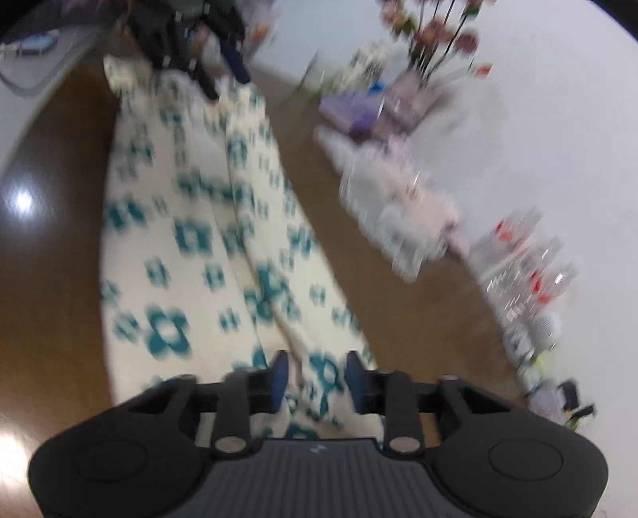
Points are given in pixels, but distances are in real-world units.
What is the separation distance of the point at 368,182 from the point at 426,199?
12.7cm

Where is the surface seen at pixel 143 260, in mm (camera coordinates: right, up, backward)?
(-104, 15, -153)

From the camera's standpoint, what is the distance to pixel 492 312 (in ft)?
1.837

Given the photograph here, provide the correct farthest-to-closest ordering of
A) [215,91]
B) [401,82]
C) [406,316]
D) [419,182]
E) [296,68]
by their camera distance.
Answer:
1. [296,68]
2. [401,82]
3. [419,182]
4. [406,316]
5. [215,91]

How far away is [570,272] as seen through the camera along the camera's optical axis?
1.438 feet

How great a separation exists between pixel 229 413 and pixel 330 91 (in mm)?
781

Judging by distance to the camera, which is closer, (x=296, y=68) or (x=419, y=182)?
(x=419, y=182)

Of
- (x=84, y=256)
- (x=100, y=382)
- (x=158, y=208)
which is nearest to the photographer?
(x=100, y=382)

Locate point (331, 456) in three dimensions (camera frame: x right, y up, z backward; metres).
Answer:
(0.002, -0.034, -0.051)

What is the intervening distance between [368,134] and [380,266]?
0.511m

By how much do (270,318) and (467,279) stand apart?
1.640 feet

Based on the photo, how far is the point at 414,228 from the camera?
1.275 feet

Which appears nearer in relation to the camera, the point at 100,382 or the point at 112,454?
the point at 112,454

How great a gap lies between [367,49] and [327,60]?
0.353ft

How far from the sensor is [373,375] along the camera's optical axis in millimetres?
101

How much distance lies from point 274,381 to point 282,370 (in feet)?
0.047

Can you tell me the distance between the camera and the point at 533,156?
19.58 inches

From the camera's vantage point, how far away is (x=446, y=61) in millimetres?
563

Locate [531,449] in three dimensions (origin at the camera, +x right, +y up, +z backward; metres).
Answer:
(0.044, -0.034, -0.043)

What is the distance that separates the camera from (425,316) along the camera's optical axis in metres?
0.343

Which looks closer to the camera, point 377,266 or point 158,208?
point 158,208

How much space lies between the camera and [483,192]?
0.600 meters

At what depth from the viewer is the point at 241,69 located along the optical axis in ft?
0.801
